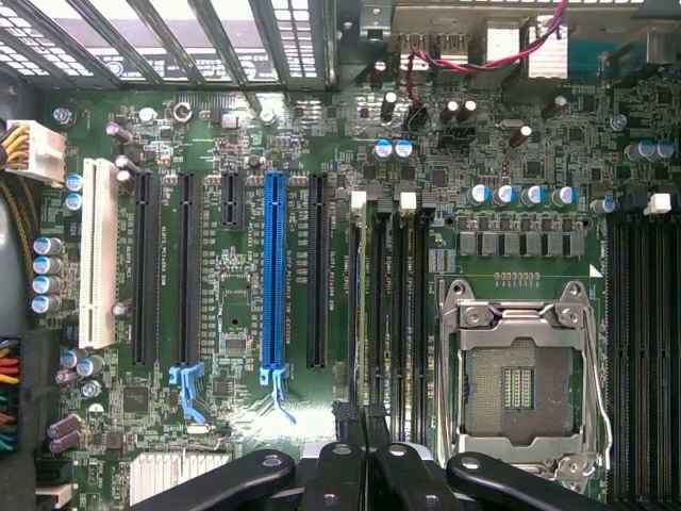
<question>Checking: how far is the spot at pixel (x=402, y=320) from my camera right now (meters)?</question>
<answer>0.201 meters</answer>
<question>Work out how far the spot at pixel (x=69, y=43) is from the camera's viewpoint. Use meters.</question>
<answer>0.166 meters</answer>
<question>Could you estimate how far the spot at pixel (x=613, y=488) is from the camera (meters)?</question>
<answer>0.199 meters</answer>
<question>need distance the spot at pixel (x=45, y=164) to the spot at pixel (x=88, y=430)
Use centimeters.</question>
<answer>12.8 centimeters</answer>
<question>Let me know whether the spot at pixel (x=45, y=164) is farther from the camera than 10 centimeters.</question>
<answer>yes</answer>
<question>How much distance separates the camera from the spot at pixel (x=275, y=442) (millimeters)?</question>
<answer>201 millimeters</answer>
